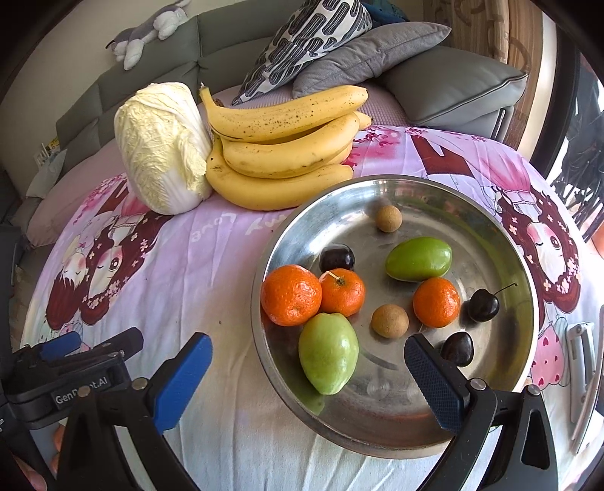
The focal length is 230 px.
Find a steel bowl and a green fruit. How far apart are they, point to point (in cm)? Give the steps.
Steel bowl: pixel (380, 415), depth ≈ 13.2 cm
Green fruit: pixel (328, 343), depth ≈ 13.6 cm
Difference in the image plane ≈ 6.9 cm
Depth difference = 13.6 - 13.2 = 0.4 cm
Total distance = sqrt(difference in the image plane^2 + depth difference^2) = sqrt(6.9^2 + 0.4^2) = 6.9 cm
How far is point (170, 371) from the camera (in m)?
0.07
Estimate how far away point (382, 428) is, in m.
0.12
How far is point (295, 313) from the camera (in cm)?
14.3
